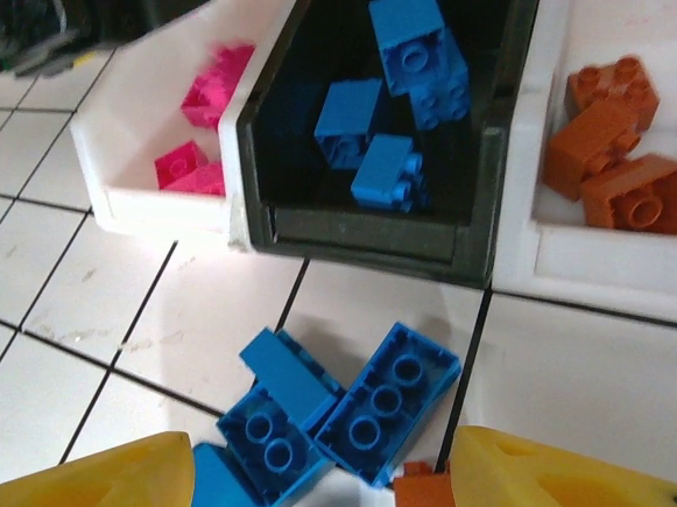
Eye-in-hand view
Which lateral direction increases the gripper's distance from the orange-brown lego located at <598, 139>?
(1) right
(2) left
2
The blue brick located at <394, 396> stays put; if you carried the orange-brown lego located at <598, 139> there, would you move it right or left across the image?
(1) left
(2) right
1
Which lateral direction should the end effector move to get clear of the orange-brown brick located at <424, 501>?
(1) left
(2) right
1
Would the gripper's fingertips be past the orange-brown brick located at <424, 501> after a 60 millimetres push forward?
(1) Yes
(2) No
1
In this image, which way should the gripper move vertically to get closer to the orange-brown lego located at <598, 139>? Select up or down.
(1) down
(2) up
2
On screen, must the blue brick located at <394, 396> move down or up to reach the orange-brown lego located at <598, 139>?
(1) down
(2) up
2
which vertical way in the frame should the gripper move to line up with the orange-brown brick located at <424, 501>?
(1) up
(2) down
2
